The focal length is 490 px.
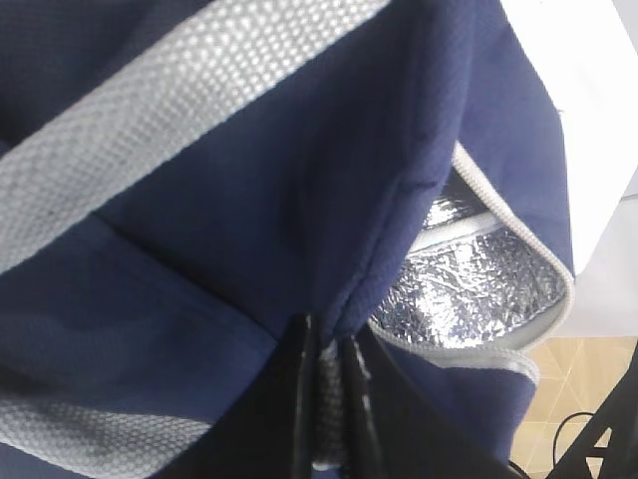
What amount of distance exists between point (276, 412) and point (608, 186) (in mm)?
612

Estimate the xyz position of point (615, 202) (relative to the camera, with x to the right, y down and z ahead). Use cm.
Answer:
(34.8, -2.5, 58.2)

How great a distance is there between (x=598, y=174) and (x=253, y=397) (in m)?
0.593

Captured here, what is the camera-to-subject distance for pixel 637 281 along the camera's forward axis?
1.030 meters

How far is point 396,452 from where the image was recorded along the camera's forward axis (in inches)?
2.58

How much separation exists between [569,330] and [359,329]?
1.373 meters

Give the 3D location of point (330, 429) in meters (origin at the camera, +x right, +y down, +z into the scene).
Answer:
(0.002, 0.040, 0.096)

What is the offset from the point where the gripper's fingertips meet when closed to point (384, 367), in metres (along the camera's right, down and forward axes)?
(0.010, -0.005, -0.030)

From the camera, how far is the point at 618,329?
1171 millimetres

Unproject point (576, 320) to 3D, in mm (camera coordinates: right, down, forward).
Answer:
(646, 244, 1242)

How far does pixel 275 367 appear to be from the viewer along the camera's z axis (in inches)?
3.60

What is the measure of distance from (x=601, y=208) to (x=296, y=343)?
56.1cm

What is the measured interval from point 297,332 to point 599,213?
1.801ft

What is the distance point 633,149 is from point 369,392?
699mm

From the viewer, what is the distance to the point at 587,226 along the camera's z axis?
53.0cm

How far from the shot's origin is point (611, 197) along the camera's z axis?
0.577m

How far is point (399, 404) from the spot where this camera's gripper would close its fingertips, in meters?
0.043

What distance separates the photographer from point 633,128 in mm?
649

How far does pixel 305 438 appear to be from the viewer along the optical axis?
0.228 ft

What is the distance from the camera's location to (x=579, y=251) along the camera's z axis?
0.508 metres
